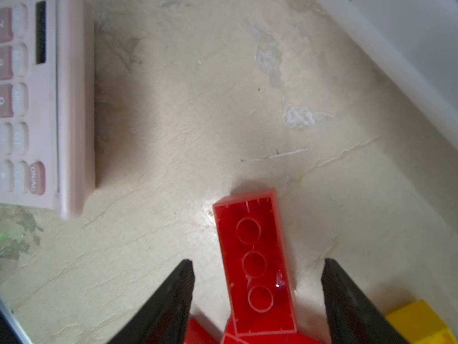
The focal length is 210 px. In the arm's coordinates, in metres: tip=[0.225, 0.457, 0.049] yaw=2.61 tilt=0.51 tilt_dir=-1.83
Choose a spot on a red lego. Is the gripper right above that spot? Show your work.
Red lego: pixel (248, 215)
Where the gripper would land: (260, 258)
Offset right in the picture ≈ -0.007 m
Offset up in the picture ≈ 0.021 m
Picture right, in the arm's axes = (cos(yaw), sin(yaw)) = (cos(2.61), sin(2.61)) = (-0.862, 0.507)
Picture up, in the arm's axes = (-sin(yaw), cos(yaw)) = (-0.507, -0.862)
Move = offset right * picture right + offset up * picture up = -0.007 * (-0.862, 0.507) + 0.021 * (-0.507, -0.862) = (-0.005, -0.022) m
Goal = tip + move = (0.225, 0.457) + (-0.005, -0.022) = (0.220, 0.435) m
Length of the move = sqrt((-0.005)^2 + (-0.022)^2) = 0.023 m
Lined up (within 0.02 m)? 0.023 >= 0.02, so no
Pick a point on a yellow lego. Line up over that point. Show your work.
Yellow lego: pixel (415, 321)
Where the gripper would land: (260, 258)
Offset right in the picture ≈ 0.077 m
Offset up in the picture ≈ -0.026 m
Picture right, in the arm's axes = (cos(yaw), sin(yaw)) = (cos(2.61), sin(2.61)) = (-0.862, 0.507)
Picture up, in the arm's axes = (-sin(yaw), cos(yaw)) = (-0.507, -0.862)
Move = offset right * picture right + offset up * picture up = 0.077 * (-0.862, 0.507) + (-0.026) * (-0.507, -0.862) = (-0.053, 0.061) m
Goal = tip + move = (0.225, 0.457) + (-0.053, 0.061) = (0.172, 0.518) m
Length of the move = sqrt((-0.053)^2 + 0.061^2) = 0.081 m
Lined up to begin with (within 0.02 m)? 0.081 >= 0.02, so no
